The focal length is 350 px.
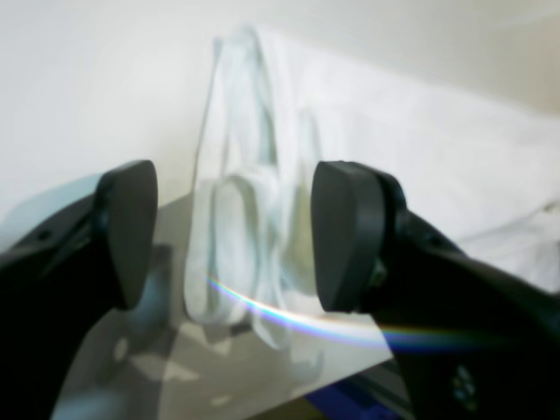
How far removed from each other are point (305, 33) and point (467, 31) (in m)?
0.177

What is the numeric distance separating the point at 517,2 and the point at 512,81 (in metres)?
0.071

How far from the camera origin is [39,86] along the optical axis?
0.340ft

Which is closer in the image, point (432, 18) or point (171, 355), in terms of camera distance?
point (171, 355)

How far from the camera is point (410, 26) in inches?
9.10

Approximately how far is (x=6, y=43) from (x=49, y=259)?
0.251 ft

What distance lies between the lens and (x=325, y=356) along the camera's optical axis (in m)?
0.208

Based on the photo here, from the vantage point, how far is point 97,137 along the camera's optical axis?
11.6 cm

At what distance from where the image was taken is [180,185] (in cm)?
13.9

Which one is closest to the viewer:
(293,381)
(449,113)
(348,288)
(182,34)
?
(348,288)

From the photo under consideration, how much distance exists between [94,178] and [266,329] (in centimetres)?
10.8

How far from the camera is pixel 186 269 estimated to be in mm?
143

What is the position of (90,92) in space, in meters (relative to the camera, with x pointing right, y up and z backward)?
(-0.065, 0.040, -0.114)

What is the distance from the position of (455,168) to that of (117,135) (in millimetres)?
251

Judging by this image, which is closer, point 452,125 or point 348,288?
point 348,288

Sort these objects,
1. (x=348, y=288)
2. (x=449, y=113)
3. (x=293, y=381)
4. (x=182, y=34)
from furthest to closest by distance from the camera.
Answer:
(x=449, y=113)
(x=293, y=381)
(x=182, y=34)
(x=348, y=288)

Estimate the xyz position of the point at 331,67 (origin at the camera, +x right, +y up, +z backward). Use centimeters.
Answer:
(2.7, 7.6, -18.8)

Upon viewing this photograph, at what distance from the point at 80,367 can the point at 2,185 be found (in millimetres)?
68

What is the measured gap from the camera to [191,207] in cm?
14.2

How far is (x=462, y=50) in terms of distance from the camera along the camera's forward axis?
10.94 inches

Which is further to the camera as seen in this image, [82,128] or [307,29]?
[307,29]

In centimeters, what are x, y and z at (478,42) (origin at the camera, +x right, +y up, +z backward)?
(15.8, 13.5, -29.4)

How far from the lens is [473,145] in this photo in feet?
0.977
